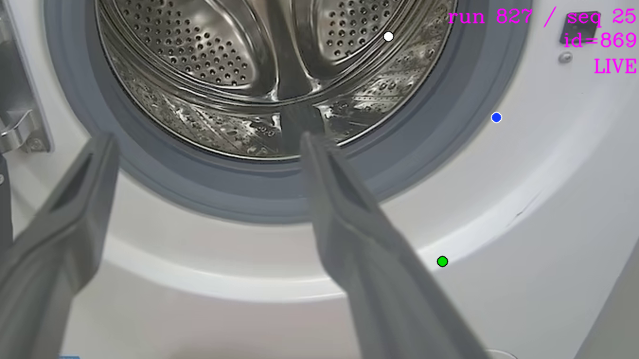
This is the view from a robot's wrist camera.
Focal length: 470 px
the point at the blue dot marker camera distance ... 0.398 m
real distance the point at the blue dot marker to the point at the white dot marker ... 0.396 m
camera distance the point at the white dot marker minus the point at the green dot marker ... 0.289 m
